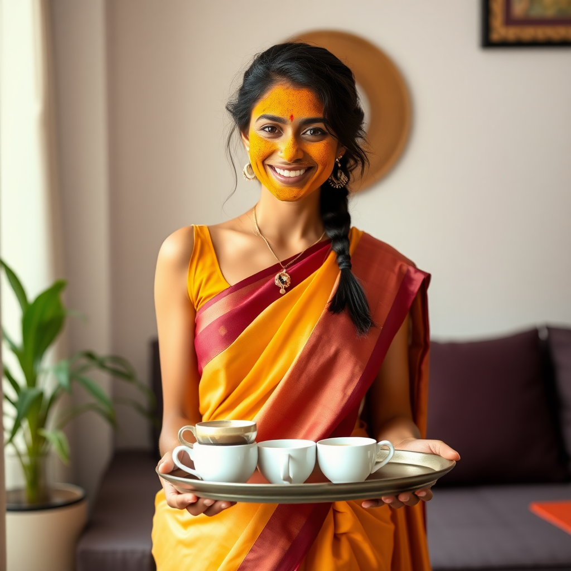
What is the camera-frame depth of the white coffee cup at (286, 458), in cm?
100.8
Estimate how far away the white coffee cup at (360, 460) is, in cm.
102.2
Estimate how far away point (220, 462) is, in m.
0.99
